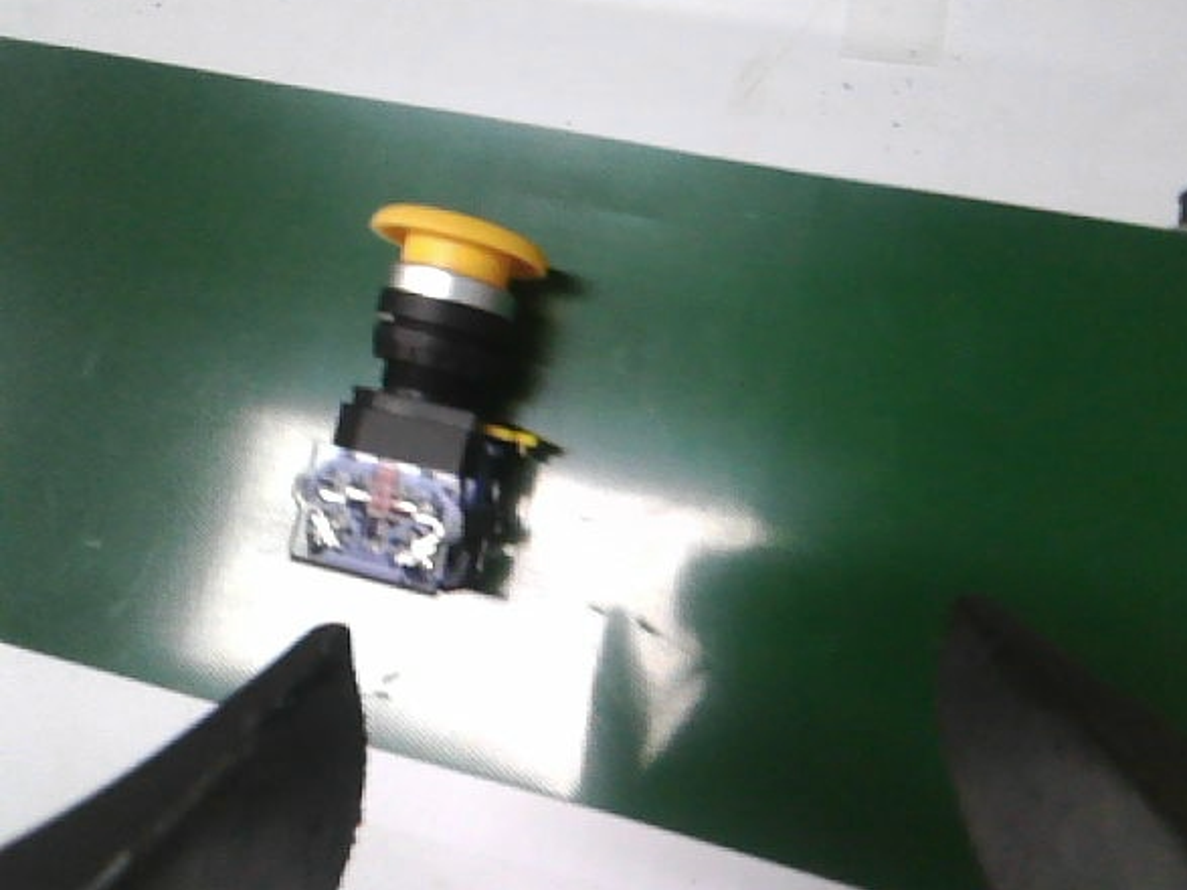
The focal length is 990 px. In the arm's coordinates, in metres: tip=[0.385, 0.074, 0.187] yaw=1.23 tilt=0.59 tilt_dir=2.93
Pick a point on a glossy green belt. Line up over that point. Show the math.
Glossy green belt: pixel (842, 407)
Spot straight below the gripper: (705, 665)
Error right in the picture ≈ 0.033 m
Error up in the picture ≈ 0.055 m
Picture right, in the arm's axes = (cos(yaw), sin(yaw)) = (cos(1.23), sin(1.23)) = (0.334, 0.942)
Picture up, in the arm's axes = (-sin(yaw), cos(yaw)) = (-0.942, 0.334)
Move = error right × picture right + error up × picture up = 0.033 × (0.334, 0.942) + 0.055 × (-0.942, 0.334) = (-0.041, 0.049) m
Goal = tip + move = (0.385, 0.074) + (-0.041, 0.049) = (0.344, 0.123) m
Length of the move = √((-0.041)² + 0.049²) = 0.064 m
Lined up already (within 0.02 m)? 0.064 ≥ 0.02, so no
